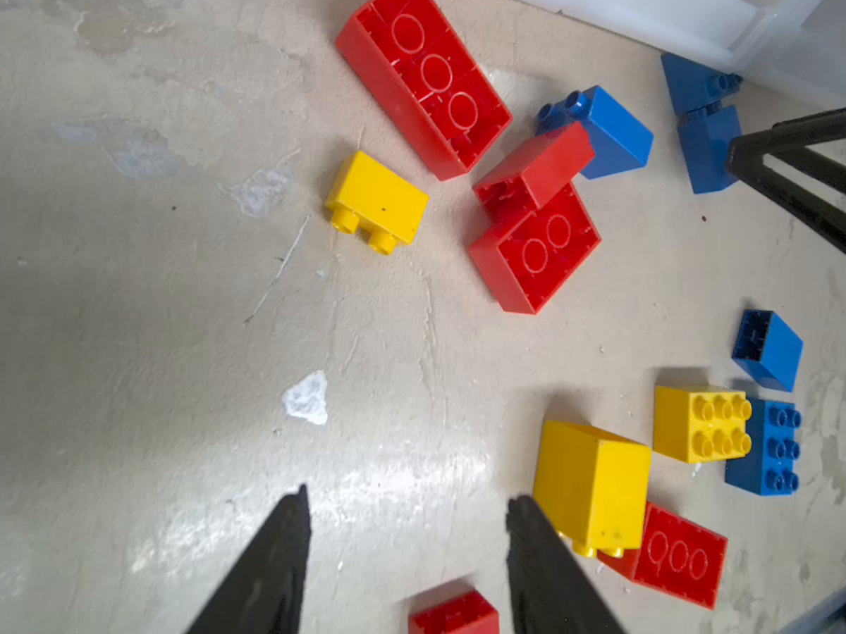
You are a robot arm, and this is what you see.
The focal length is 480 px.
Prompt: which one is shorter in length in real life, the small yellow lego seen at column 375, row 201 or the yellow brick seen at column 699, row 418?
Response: The small yellow lego.

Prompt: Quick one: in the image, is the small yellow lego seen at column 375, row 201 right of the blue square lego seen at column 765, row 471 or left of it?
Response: Left.

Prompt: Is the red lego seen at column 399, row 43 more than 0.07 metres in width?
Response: No.

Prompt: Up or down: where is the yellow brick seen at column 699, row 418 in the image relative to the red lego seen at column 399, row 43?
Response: Down.

